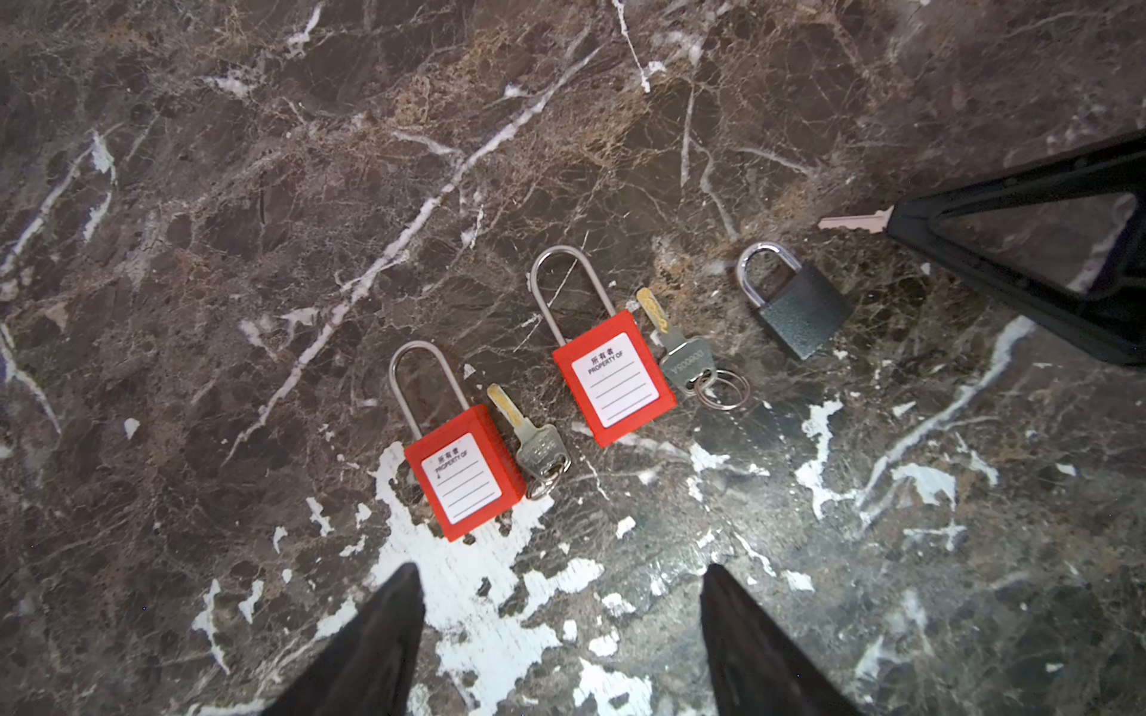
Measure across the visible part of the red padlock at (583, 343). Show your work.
Actual size ≈ 3.9 cm
Edge pixels: (554, 359), (633, 318)
Size in the image = sqrt((633 - 554)^2 + (359 - 318)^2) = 89 px
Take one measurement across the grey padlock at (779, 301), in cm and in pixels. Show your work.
Actual size ≈ 3.2 cm
Edge pixels: (760, 320), (815, 267)
Size in the image = sqrt((815 - 760)^2 + (320 - 267)^2) = 76 px
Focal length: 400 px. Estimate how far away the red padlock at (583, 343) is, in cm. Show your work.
Distance = focal length * actual size / size in the image = 400 * 3.9 / 89 = 17.5 cm
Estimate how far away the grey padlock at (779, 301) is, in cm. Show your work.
Distance = focal length * actual size / size in the image = 400 * 3.2 / 76 = 16.8 cm
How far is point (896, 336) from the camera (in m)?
0.183
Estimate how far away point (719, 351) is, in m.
0.191
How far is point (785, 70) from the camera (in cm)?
19.0
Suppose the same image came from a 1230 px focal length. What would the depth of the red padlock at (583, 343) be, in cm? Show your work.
Distance = focal length * actual size / size in the image = 1230 * 3.9 / 89 = 53.9 cm
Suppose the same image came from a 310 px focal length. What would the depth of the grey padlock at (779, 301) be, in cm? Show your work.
Distance = focal length * actual size / size in the image = 310 * 3.2 / 76 = 13.1 cm
